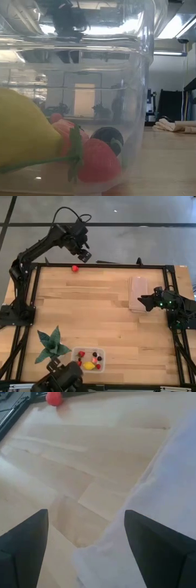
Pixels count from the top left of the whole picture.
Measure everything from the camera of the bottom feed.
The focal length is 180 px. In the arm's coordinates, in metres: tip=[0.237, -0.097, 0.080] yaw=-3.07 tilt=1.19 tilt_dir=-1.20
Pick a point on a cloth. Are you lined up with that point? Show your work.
Cloth: at (193, 485)
Going straight down, the gripper lands at: (141, 560)
Gap right in the image ≈ 0.066 m
Gap up in the image ≈ 0.049 m
Image right, in the arm's axes = (cos(yaw), sin(yaw)) = (cos(-3.07), sin(-3.07)) = (-0.997, -0.072)
Image up, in the arm's axes = (-sin(yaw), cos(yaw)) = (0.072, -0.997)
Move = gap right × image right + gap up × image up = 0.066 × (-0.997, -0.072) + 0.049 × (0.072, -0.997) = (-0.062, -0.054) m
Goal = tip + move = (0.237, -0.097) + (-0.062, -0.054) = (0.175, -0.151) m
Distance to move = √((-0.062)² + (-0.054)²) = 0.082 m
Lined up (within 0.02 m)? 0.082 ≥ 0.02, so no
